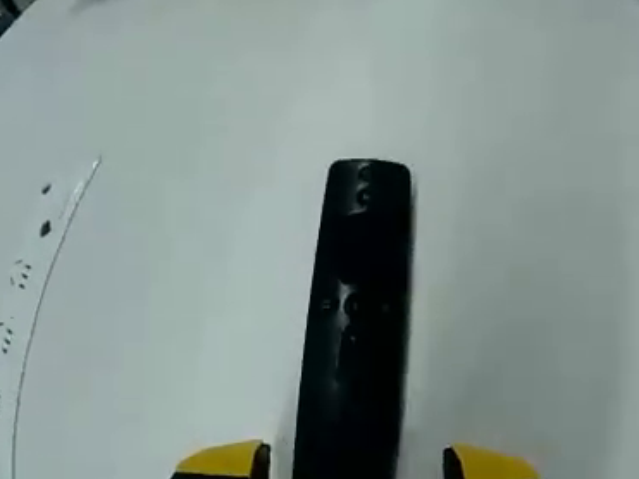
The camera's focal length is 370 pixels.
How far is the large white round table at pixel (583, 219) from where the picture was taken?
~15.3 centimetres
Which one is closer to the lens, the surface at (69, 97) or the black remote control at pixel (353, 340), in this image?
The black remote control at pixel (353, 340)
From where the camera stands, is the surface at (579, 190) or the surface at (508, 378) closer?
The surface at (508, 378)
Looking at this photo, is the surface at (272, 264) or the surface at (285, 426) farther from where the picture was taken?
The surface at (272, 264)
I'd like the distance from the camera to the surface at (278, 447).
~13.0 centimetres
Please tell me the depth of the surface at (161, 219) as seen from the camera.
~17.9 centimetres
how far is the black remote control at pixel (353, 340) from the large white round table at pixel (583, 219) in real life
~13.5 centimetres
